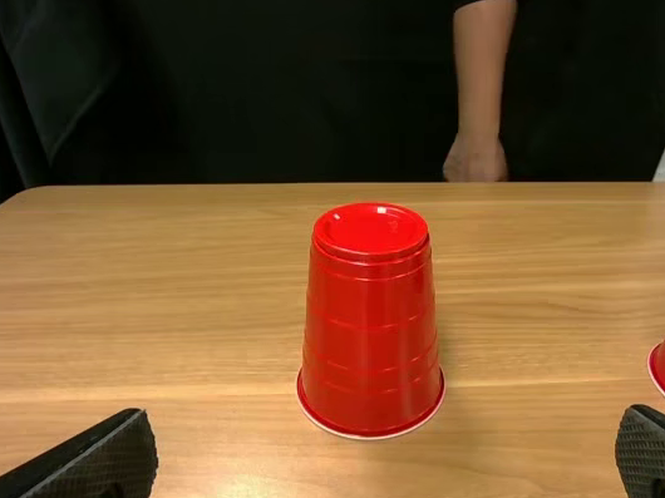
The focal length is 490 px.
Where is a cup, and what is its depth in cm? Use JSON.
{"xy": [370, 380], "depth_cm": 26.3}
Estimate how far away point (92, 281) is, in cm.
41.0
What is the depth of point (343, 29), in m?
0.59
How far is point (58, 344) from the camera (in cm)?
34.2
